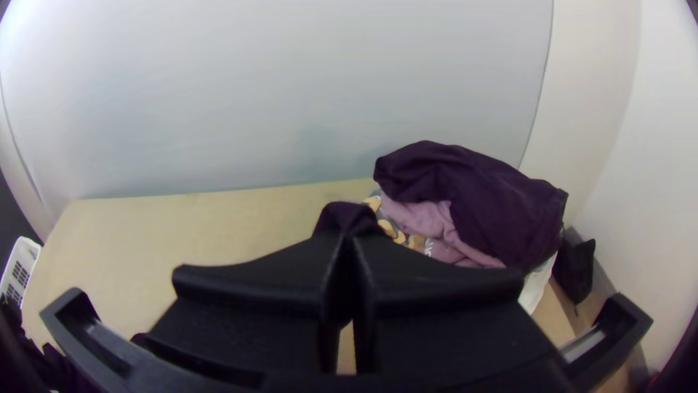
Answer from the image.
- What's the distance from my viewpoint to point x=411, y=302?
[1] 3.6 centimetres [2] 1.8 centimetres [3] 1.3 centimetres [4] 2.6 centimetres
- 1
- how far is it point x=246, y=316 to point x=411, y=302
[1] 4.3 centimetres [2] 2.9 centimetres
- 2
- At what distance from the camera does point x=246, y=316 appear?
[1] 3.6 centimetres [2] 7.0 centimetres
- 1
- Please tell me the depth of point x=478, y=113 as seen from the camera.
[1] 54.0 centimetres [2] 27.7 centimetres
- 1
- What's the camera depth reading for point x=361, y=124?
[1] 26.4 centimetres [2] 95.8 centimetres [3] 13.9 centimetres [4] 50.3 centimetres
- 4
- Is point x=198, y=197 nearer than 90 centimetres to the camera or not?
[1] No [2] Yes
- 2
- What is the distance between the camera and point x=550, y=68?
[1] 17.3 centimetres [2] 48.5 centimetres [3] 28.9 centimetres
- 2
